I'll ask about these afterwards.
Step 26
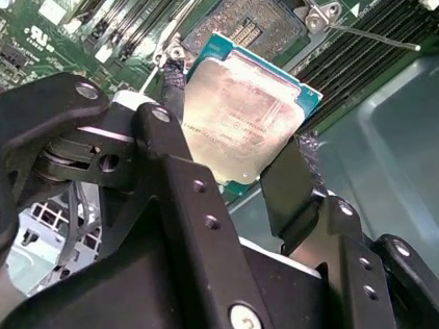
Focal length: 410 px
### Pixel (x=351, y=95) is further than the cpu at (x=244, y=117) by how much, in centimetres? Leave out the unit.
13.0

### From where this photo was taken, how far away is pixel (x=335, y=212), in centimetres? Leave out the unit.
12.1

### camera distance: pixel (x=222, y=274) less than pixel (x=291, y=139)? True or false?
true

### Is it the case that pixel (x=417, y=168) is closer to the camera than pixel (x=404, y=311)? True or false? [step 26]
false

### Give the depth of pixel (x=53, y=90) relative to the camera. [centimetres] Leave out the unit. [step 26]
9.6

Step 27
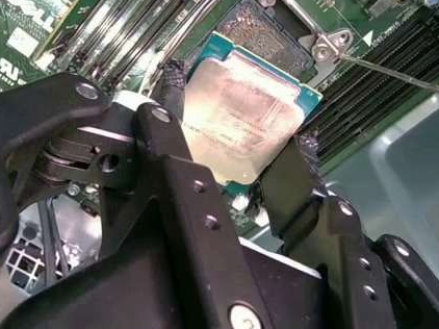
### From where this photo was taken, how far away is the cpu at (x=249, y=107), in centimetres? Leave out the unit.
14.3

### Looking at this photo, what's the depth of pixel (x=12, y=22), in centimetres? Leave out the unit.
20.4

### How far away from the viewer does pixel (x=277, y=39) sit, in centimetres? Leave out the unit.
21.2

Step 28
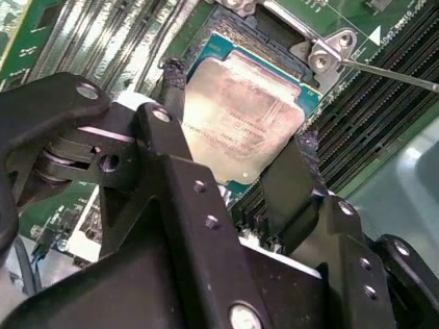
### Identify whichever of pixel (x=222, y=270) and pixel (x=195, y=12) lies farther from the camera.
pixel (x=195, y=12)

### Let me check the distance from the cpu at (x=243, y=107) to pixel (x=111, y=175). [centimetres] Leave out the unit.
5.6

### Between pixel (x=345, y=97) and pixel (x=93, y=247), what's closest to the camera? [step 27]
pixel (x=345, y=97)

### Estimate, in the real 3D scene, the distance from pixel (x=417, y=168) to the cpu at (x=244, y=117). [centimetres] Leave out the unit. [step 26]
12.1

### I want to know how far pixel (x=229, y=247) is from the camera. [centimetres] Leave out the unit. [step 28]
7.5

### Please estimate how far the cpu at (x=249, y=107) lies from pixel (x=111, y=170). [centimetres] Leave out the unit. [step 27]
5.6

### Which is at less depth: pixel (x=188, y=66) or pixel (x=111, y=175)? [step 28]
pixel (x=111, y=175)

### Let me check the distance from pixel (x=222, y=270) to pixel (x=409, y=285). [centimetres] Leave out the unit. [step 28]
6.3

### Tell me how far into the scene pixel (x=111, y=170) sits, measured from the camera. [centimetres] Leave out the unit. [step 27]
10.8

